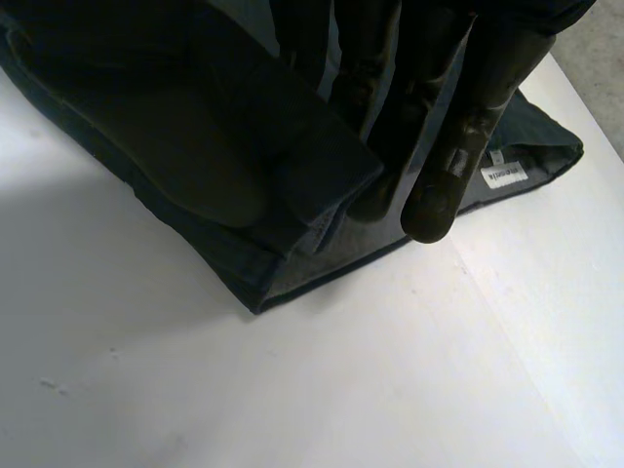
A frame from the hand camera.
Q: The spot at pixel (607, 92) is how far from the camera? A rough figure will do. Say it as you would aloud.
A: twenty-three inches
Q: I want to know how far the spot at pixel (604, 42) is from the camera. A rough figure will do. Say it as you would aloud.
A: twenty-two inches
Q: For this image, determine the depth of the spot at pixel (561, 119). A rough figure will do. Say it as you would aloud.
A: twenty-one inches
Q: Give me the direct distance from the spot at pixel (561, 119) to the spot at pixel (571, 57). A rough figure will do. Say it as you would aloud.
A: six inches
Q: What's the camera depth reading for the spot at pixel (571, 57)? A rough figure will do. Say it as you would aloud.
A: twenty-three inches
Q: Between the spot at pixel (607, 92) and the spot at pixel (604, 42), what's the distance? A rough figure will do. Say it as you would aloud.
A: three inches
